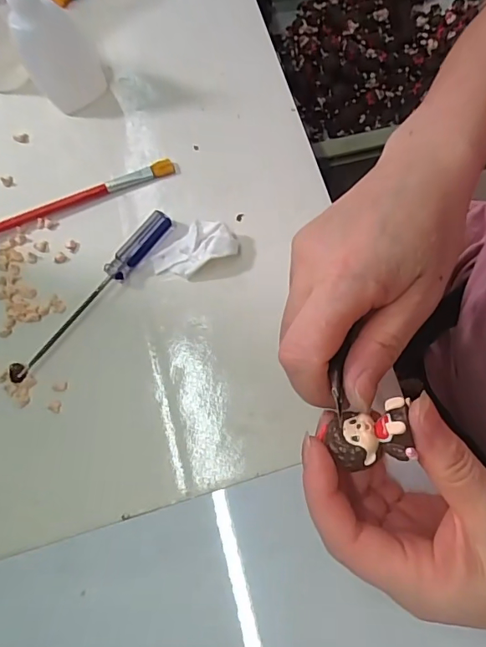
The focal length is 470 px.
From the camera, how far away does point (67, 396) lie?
292 mm

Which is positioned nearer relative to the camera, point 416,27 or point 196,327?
point 196,327

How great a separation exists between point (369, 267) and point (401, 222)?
2.6 cm

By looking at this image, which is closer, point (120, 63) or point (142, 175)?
point (142, 175)

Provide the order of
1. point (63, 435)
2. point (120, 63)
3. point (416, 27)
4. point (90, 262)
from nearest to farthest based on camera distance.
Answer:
point (63, 435) < point (90, 262) < point (120, 63) < point (416, 27)

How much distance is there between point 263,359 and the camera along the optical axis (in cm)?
28.1

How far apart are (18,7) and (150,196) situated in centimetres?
12.5

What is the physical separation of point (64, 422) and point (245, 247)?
14.9 cm

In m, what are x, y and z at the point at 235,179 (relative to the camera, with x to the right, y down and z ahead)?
(-0.003, -0.098, 0.321)

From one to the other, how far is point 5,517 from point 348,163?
46.3cm

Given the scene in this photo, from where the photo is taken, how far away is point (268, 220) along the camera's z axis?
308 mm

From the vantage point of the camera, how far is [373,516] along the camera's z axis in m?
0.213

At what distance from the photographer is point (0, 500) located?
27.8cm

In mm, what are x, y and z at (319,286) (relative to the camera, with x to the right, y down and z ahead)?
(34, -16, 196)

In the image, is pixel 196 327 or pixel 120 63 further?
pixel 120 63

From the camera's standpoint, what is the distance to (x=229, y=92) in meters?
0.347

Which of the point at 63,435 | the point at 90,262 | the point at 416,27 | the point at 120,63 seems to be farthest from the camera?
the point at 416,27

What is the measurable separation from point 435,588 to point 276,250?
0.204 metres

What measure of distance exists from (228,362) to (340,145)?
34.3cm

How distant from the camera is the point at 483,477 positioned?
181mm

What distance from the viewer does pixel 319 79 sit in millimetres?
639

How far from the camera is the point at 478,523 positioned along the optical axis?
0.180 m

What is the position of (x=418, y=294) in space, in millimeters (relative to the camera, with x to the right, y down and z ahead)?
(78, -13, 198)
